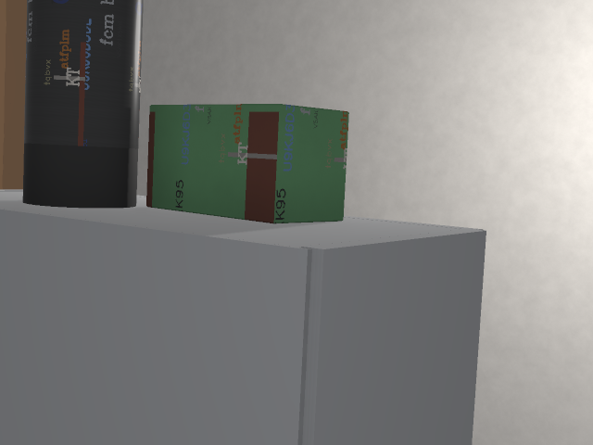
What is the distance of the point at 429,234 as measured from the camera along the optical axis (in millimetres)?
464

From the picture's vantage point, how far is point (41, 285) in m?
0.473

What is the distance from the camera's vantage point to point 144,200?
0.637 meters

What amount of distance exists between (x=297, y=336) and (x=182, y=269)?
7.5cm

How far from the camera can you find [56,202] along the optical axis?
53.2cm

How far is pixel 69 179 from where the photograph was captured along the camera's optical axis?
531 millimetres

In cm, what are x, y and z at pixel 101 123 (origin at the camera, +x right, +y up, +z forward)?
(-12.6, 6.4, 53.3)

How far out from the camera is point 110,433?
1.453 feet

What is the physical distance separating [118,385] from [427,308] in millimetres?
172

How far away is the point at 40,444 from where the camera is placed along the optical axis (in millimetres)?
479

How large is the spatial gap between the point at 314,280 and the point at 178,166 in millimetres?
209

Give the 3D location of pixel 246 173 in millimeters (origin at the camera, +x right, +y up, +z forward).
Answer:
(-31, 30, 500)

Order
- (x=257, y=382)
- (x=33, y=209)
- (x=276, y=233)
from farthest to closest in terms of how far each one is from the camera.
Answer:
(x=33, y=209), (x=276, y=233), (x=257, y=382)

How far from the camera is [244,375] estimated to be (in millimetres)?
387

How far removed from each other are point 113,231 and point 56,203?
0.114m

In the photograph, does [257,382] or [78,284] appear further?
[78,284]

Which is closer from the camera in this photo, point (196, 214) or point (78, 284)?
point (78, 284)
